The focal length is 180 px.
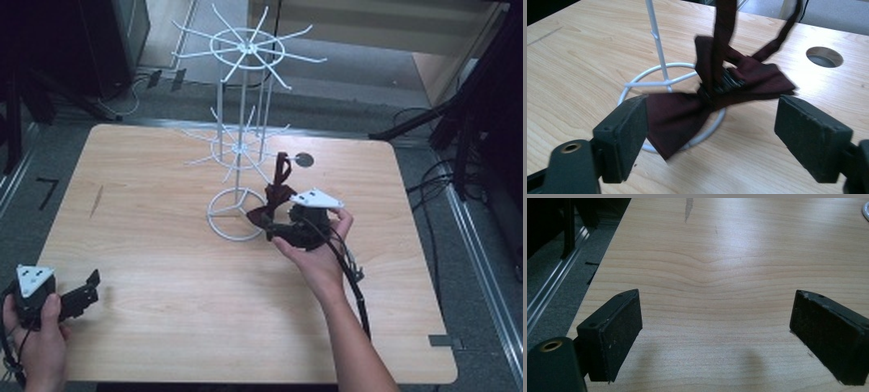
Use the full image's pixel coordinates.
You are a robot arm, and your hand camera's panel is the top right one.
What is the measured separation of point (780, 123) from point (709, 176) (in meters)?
0.098

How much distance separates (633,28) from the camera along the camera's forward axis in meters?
0.339

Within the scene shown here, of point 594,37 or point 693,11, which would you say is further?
point 693,11

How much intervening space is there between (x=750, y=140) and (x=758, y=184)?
0.141 ft

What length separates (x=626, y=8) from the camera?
39.4 centimetres

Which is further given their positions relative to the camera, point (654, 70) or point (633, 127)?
point (654, 70)

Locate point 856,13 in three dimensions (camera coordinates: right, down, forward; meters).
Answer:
(1.258, -0.654, 1.385)

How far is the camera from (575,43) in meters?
0.320

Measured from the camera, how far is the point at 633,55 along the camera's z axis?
287mm

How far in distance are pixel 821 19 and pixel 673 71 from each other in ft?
5.286

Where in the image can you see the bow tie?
(728, 91)

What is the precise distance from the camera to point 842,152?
0.065 meters

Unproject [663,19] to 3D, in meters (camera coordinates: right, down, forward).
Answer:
(-0.070, -0.155, 0.352)

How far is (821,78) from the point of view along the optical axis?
233mm

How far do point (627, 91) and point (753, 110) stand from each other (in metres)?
0.164

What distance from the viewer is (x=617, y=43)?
12.23 inches

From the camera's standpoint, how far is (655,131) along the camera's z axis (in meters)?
0.139

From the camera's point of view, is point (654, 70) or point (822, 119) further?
point (654, 70)
